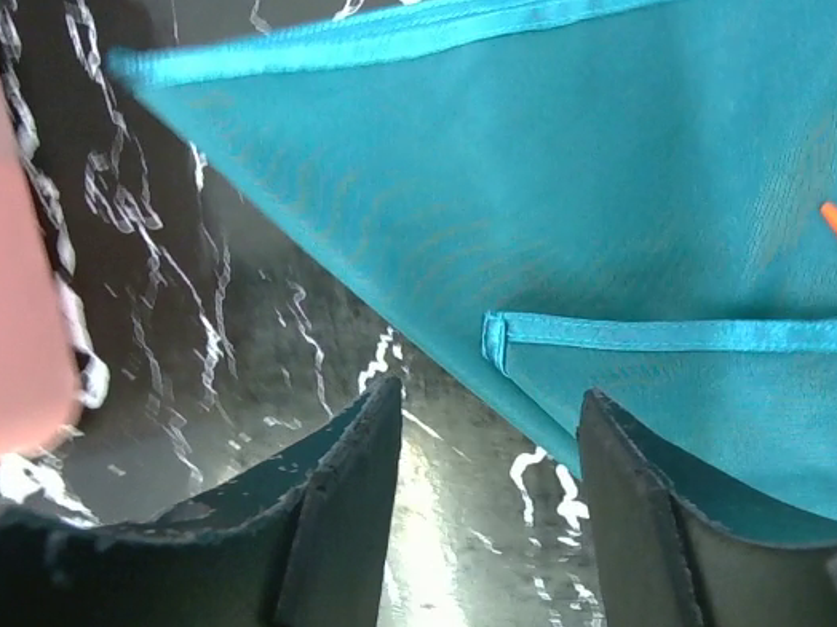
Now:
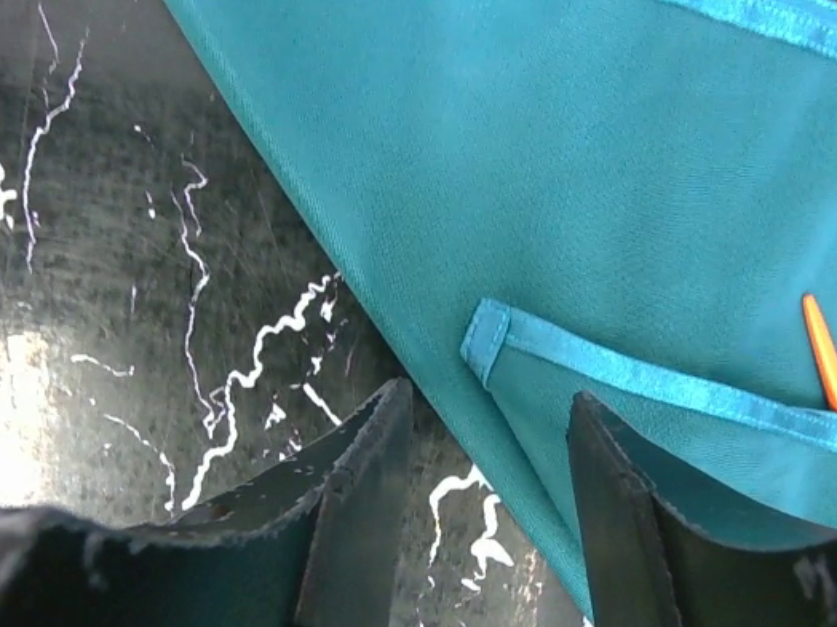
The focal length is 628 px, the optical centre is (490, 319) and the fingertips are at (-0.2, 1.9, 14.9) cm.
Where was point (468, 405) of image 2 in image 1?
[510, 396]
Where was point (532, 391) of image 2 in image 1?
[554, 375]
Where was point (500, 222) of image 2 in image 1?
[496, 249]
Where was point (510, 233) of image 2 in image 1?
[507, 255]
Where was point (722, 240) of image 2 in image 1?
[706, 188]
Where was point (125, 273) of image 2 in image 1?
[279, 363]
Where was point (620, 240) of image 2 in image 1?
[604, 225]
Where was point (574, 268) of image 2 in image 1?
[568, 263]
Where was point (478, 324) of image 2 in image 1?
[486, 332]
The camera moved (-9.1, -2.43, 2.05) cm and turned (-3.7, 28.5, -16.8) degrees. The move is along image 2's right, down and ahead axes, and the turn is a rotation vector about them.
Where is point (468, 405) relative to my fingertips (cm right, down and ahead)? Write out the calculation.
In image 1: (510, 396)
Lens distortion: small
With the camera's turn undone = (510, 396) rotated by (3.7, -28.5, 16.8) degrees = (159, 315)
Disparity in x = 159 - 468 = -309 px
Pixels from centre = 159 - 490 = -331 px
Depth = (focal length × move right - pixels from centre × move ahead) / disparity = (628 × (-9.1) - (-331) × 2.05) / (-309) = (-5714.8 - (-678.55)) / (-309) = -5036.25 / (-309) = 16.3 cm
Right of the camera = (x - centre x) × depth / focal length = (468 - 490) × 16.3 / 628 = -0.6 cm
Down from the camera = (y - centre y) × depth / focal length = (405 - 319) × 16.3 / 628 = 2.2 cm
Offset = (right, down, depth) - fingertips = (-0.6, 2.2, 16.3) - (-0.2, 1.9, 14.9) = (-0.4, 0.3, 1.4) cm
Between the fingers? maybe
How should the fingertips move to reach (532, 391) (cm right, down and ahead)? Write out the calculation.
In image 1: (554, 375)
Lens distortion: small
With the camera's turn undone = (554, 375) rotated by (3.7, -28.5, 16.8) degrees = (218, 305)
Disparity in x = 218 - 532 = -314 px
Pixels from centre = 218 - 490 = -272 px
Depth = (focal length × move right - pixels from centre × move ahead) / disparity = (628 × (-9.1) - (-272) × 2.05) / (-314) = (-5714.8 - (-557.6)) / (-314) = -5157.2 / (-314) = 16.4 cm
Right of the camera = (x - centre x) × depth / focal length = (532 - 490) × 16.4 / 628 = 1.1 cm
Down from the camera = (y - centre y) × depth / focal length = (391 - 319) × 16.4 / 628 = 1.9 cm
Offset = (right, down, depth) - fingertips = (1.1, 1.9, 16.4) - (-0.2, 1.9, 14.9) = (1.3, 0.0, 1.5) cm
Between the fingers? maybe
